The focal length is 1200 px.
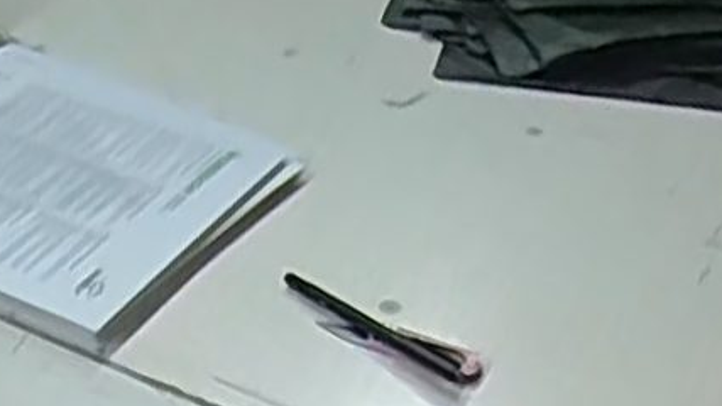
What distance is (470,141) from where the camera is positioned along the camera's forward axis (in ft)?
2.926

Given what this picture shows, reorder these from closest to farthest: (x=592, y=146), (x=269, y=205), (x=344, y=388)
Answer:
(x=344, y=388), (x=269, y=205), (x=592, y=146)

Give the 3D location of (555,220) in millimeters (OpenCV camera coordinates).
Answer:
(134, 12, 825)

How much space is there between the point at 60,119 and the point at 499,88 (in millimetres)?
335

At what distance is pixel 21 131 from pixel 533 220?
366 mm

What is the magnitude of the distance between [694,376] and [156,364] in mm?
316

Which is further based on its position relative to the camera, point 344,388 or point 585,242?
point 585,242

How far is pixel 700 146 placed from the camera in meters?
0.901

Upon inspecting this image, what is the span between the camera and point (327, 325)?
0.718 m

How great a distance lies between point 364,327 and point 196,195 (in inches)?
6.25

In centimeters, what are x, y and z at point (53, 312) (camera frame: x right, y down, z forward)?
(-18.3, 6.5, 70.8)

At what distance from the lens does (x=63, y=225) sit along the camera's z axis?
754 millimetres

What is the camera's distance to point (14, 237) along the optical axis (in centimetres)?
74.5

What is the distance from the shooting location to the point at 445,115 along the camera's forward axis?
3.020 ft

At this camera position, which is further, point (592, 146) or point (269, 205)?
point (592, 146)

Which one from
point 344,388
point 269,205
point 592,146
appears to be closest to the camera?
point 344,388

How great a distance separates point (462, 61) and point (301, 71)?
5.11 inches

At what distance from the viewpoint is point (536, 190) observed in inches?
33.33

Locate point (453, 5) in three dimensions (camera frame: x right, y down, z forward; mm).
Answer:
(79, -167, 1021)

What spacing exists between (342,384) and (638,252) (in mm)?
239

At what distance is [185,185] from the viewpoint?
79.8 cm

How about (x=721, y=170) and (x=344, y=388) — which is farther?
(x=721, y=170)

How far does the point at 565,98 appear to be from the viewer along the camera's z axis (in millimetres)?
937
